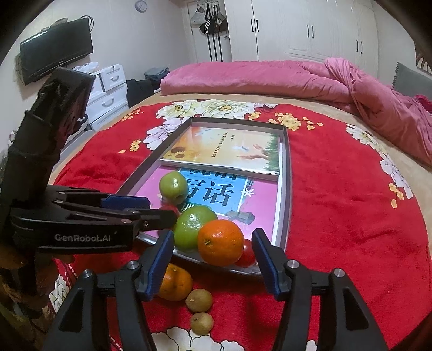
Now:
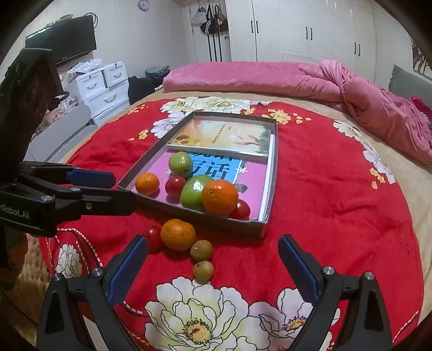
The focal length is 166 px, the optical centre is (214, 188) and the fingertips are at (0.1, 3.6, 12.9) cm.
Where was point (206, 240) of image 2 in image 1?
[204, 290]
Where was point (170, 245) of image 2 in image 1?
[162, 295]
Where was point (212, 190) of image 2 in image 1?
[209, 241]
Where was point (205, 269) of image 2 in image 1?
[203, 326]
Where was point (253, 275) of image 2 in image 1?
[258, 328]
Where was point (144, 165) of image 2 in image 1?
[133, 186]
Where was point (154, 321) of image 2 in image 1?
out of view
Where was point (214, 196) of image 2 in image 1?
[212, 248]
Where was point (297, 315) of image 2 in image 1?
out of view
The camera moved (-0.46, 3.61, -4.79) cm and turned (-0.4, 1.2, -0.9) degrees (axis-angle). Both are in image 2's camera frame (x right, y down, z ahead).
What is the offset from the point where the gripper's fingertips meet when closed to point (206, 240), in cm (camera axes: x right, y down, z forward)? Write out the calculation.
Match in image 1: (204, 290)
Lens distortion: too large to triangulate
Estimated depth ≈ 18.4 cm
Right of the camera ≈ -0.9 cm
Down from the camera ≈ 6.0 cm
Offset = (right, down, depth) - fingertips = (-0.9, 6.0, 18.4) - (0.1, 3.6, 12.9) = (-1.0, 2.4, 5.5) cm
Between the fingers? no
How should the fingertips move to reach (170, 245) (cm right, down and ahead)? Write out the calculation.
Match in image 1: (162, 295)
Lens distortion: too large to triangulate
Estimated depth ≈ 17.4 cm
Right of the camera ≈ -5.0 cm
Down from the camera ≈ 6.3 cm
Offset = (right, down, depth) - fingertips = (-5.0, 6.3, 17.4) - (0.1, 3.6, 12.9) = (-5.1, 2.7, 4.5) cm
Between the fingers? no
